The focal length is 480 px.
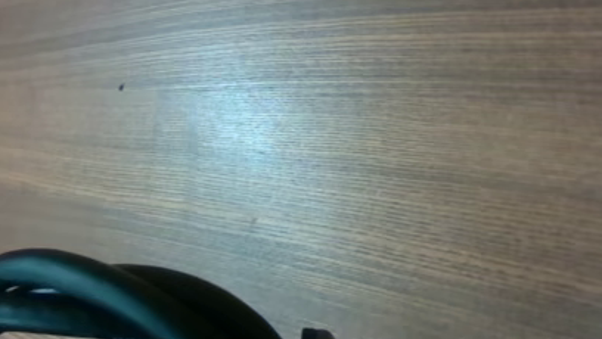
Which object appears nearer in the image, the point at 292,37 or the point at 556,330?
the point at 556,330

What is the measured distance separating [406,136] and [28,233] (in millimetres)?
361

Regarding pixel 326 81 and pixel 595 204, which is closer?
pixel 595 204

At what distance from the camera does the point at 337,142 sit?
310mm

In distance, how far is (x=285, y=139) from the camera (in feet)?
1.07

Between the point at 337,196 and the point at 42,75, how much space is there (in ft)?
1.07

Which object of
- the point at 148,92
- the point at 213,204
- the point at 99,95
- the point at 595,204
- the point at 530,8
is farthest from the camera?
the point at 99,95

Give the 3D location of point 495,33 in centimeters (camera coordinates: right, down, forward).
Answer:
(11.0, -7.7, 27.4)

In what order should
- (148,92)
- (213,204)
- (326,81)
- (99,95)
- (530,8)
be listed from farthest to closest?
1. (99,95)
2. (148,92)
3. (213,204)
4. (326,81)
5. (530,8)

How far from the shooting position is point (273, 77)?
336mm

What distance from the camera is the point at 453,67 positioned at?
0.28m

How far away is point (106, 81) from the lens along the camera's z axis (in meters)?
0.41

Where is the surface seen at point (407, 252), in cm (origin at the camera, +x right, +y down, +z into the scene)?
(6.3, 4.9, 28.4)

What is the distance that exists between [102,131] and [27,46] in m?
0.15

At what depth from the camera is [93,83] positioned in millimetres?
418

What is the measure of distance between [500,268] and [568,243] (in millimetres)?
36

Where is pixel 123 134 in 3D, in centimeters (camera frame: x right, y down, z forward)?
(-14.9, -2.9, 39.6)

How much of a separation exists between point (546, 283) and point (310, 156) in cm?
15.5

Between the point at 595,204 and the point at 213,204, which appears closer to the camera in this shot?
the point at 595,204

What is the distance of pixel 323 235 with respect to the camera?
0.31 metres

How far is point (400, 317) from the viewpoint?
0.28 metres

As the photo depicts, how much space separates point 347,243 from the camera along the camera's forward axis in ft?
0.99

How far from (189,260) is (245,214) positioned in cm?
6.0
